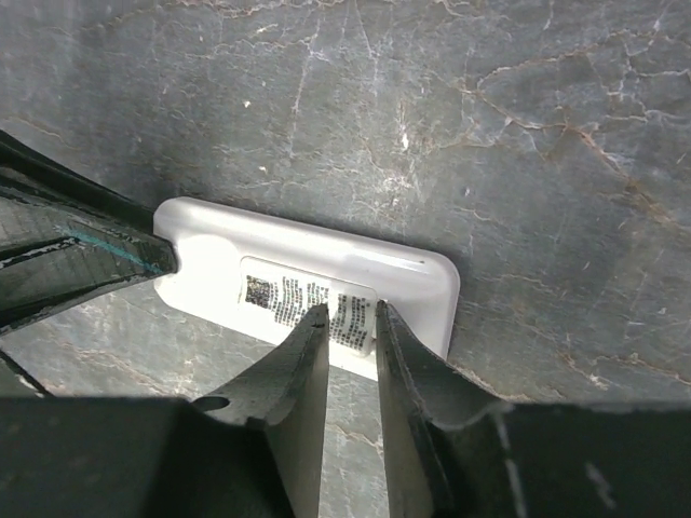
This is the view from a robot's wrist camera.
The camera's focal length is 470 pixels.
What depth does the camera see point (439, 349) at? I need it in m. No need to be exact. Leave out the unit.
0.16

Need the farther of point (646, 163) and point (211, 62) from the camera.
point (211, 62)

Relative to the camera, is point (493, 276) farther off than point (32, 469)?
Yep

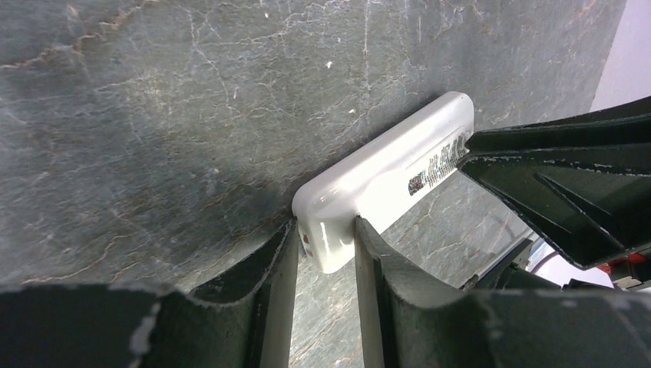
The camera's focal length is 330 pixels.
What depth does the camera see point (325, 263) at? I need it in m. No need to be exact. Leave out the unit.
0.15

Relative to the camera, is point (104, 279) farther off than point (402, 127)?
Nope

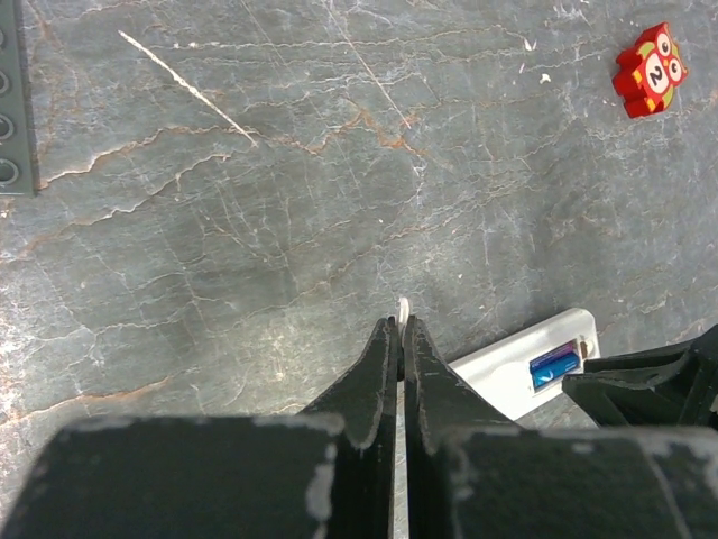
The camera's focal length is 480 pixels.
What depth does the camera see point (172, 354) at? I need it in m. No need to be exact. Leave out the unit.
0.22

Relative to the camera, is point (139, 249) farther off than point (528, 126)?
Nope

